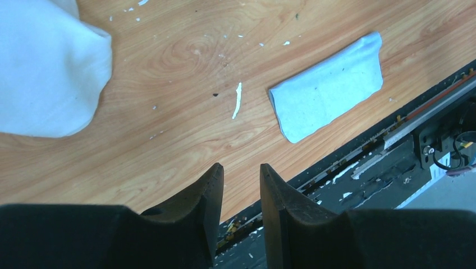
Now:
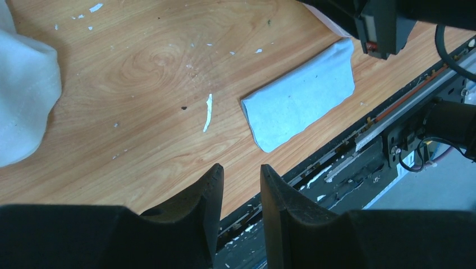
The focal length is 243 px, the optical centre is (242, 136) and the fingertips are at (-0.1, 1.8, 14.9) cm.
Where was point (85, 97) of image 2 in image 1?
[130, 81]
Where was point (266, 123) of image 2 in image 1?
[292, 114]
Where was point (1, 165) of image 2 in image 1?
[58, 136]
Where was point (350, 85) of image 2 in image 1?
[378, 80]
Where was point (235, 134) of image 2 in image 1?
[262, 123]
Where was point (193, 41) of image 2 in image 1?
[226, 33]
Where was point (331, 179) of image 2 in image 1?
[358, 176]
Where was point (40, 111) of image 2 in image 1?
[94, 89]
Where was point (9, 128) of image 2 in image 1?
[70, 100]
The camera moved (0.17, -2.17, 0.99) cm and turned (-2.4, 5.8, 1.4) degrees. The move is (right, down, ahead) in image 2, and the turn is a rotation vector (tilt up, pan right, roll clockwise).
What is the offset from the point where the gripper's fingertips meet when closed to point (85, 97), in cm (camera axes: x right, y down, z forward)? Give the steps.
In image 1: (130, 81)
Lens distortion: small
Without the rotation = (130, 81) rotated by (2.4, -5.8, -1.4) degrees = (96, 70)
Parallax in y = 70 − 97 = -27 px
Pixels from centre = 70 − 136 = -66 px
Depth = (focal length × move down − pixels from centre × move ahead) / parallax = (243 × (-2.17) − (-66) × 0.99) / (-27) = (-527.31 − (-65.34)) / (-27) = -461.97 / (-27) = 17.1 cm
Right of the camera ≈ -11.2 cm
Down from the camera ≈ -2.8 cm
From the fingertips = (right, down, depth) − fingertips = (-11.2, -2.8, 17.1) − (-0.1, 1.8, 14.9) = (-11.1, -4.6, 2.2) cm
If I closed now, would that point be between the fingertips? no
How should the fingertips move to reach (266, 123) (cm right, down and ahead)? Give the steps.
In image 1: (292, 114)
Lens distortion: small
Without the rotation = (292, 114) rotated by (2.4, -5.8, -1.4) degrees = (266, 103)
Parallax in y = 103 − 123 = -20 px
Pixels from centre = 103 − 136 = -33 px
Depth = (focal length × move down − pixels from centre × move ahead) / parallax = (243 × (-2.17) − (-33) × 0.99) / (-20) = (-527.31 − (-32.67)) / (-20) = -494.64 / (-20) = 24.7 cm
Right of the camera = (x − centre x) × depth / focal length = (266 − 242) × 24.7 / 243 = 2.4 cm
Down from the camera = (y − centre y) × depth / focal length = (123 − 136) × 24.7 / 243 = -1.3 cm
From the fingertips = (right, down, depth) − fingertips = (2.4, -1.3, 24.7) − (-0.1, 1.8, 14.9) = (2.5, -3.1, 9.8) cm
If I closed now, would that point be between the fingertips? no
